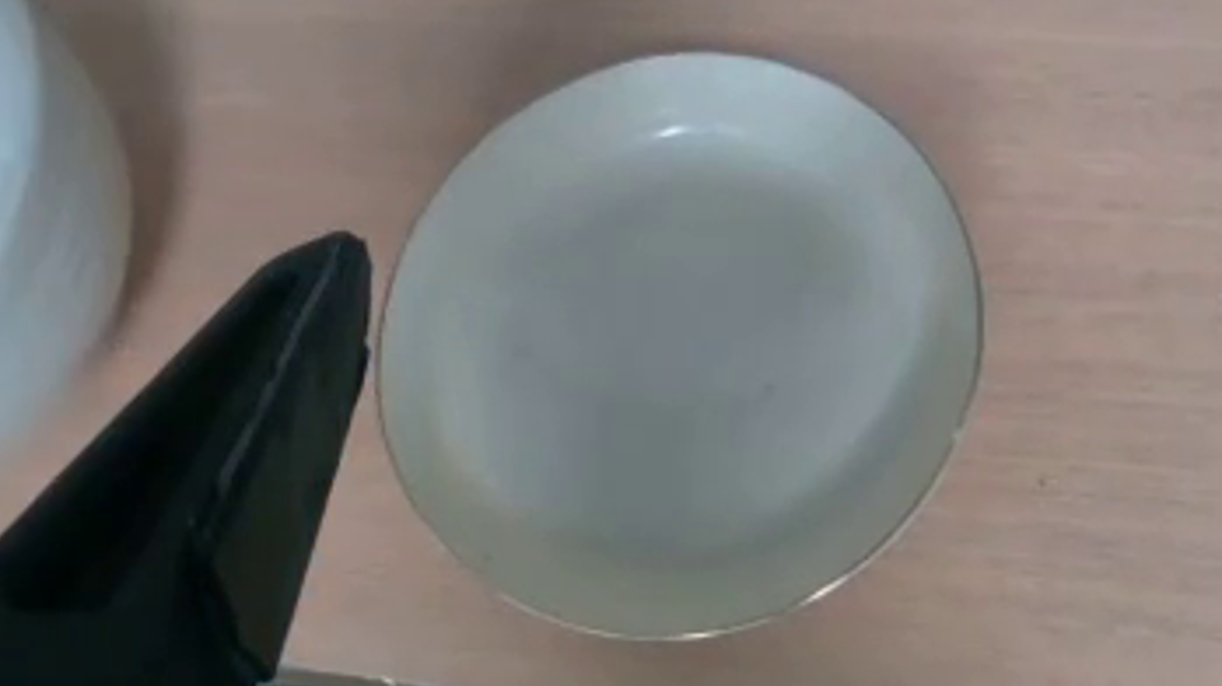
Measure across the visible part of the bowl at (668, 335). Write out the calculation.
True span ≈ 14.9 cm
Edge pixels: (480, 147), (881, 548)
Span in the image = √((881 − 480)² + (548 − 147)²) = 567 px
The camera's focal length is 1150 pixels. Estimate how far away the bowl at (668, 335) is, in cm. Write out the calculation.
Depth = focal length × true span ÷ span in the image = 1150 × 14.9 ÷ 567 = 30.2 cm
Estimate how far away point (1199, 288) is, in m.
0.29
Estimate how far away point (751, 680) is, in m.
0.28
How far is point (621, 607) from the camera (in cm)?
26.7
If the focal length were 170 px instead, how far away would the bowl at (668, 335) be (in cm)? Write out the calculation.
Depth = focal length × true span ÷ span in the image = 170 × 14.9 ÷ 567 = 4.5 cm
